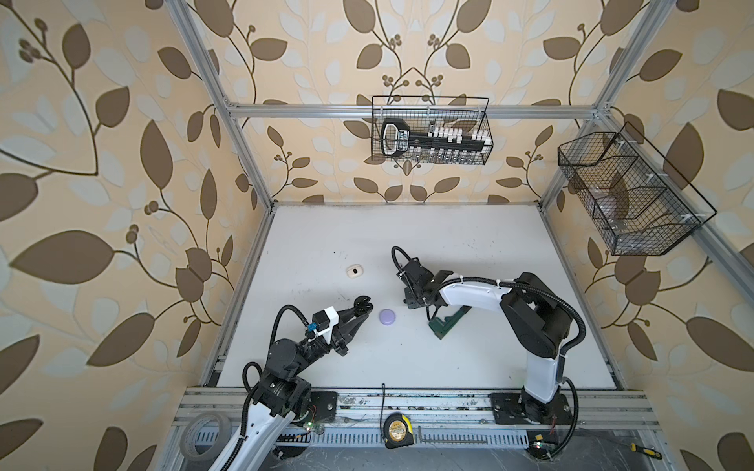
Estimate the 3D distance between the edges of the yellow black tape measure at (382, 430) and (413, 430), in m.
0.07
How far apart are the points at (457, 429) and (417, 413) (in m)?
0.10
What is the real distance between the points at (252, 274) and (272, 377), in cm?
55.8
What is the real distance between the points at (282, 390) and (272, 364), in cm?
8.0
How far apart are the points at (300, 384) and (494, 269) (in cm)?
73.0
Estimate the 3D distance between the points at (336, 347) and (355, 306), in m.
0.10
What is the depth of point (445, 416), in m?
0.74
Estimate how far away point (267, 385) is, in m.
0.61
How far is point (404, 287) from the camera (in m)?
0.77
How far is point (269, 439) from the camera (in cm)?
60.0
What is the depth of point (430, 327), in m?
0.88
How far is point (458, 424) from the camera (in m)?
0.73
